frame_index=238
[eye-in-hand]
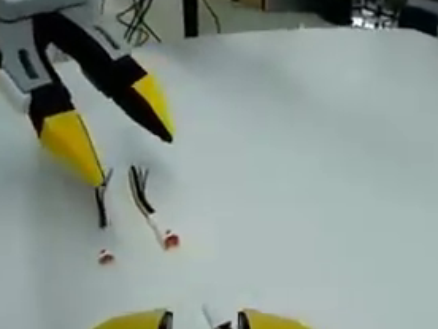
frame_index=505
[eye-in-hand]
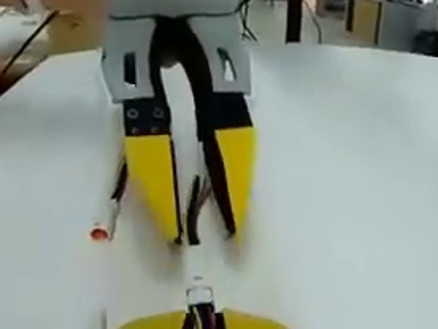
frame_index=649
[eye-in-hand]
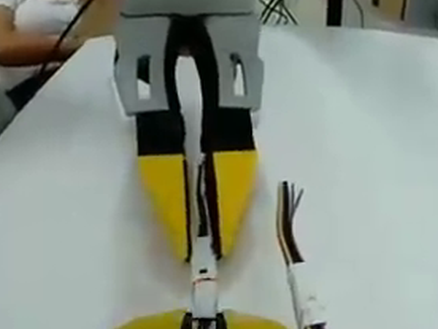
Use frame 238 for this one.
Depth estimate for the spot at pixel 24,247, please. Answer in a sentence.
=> In camera coordinates, the spot at pixel 24,247 has a depth of 8.0 inches.
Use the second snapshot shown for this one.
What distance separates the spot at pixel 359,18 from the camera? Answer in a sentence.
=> From the lens, the spot at pixel 359,18 is about 175.8 inches away.
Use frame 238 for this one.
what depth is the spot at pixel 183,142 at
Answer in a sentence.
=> The camera depth at the spot at pixel 183,142 is 12.5 inches.
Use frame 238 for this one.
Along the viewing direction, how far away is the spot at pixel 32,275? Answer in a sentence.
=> The camera depth at the spot at pixel 32,275 is 7.3 inches.
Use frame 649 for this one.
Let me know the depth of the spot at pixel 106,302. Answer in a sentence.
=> The spot at pixel 106,302 has a depth from the camera of 5.7 inches.
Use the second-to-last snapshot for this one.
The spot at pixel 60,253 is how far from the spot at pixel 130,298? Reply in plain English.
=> Straight-line distance, the spot at pixel 130,298 to the spot at pixel 60,253: 1.9 inches.
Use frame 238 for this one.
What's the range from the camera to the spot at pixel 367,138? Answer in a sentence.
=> The depth of the spot at pixel 367,138 is 12.9 inches.
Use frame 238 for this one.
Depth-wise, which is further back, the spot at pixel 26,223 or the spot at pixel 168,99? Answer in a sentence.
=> Comparing the spot at pixel 168,99 and the spot at pixel 26,223, the more distant object is the spot at pixel 168,99.
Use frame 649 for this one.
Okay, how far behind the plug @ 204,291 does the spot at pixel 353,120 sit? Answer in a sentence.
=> The distance from the camera to the spot at pixel 353,120 minus the distance to the plug @ 204,291 comes out to 5.8 inches.
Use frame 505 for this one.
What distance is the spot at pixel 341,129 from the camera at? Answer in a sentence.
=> The camera's distance to the spot at pixel 341,129 comes out to 11.3 inches.
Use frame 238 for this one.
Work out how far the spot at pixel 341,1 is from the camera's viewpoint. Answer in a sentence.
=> The spot at pixel 341,1 has a depth from the camera of 169.0 inches.
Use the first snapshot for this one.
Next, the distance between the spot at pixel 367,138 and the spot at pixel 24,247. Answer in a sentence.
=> Measured point to point, the spot at pixel 367,138 and the spot at pixel 24,247 are 13.0 inches apart.
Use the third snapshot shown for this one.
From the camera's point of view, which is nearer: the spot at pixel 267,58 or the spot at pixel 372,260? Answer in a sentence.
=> In the depth comparison of the spot at pixel 267,58 and the spot at pixel 372,260, the closer one is the spot at pixel 372,260.
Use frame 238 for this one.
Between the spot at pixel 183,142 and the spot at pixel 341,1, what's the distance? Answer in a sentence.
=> A string stretched from the spot at pixel 183,142 to the spot at pixel 341,1 would measure 197.0 inches.
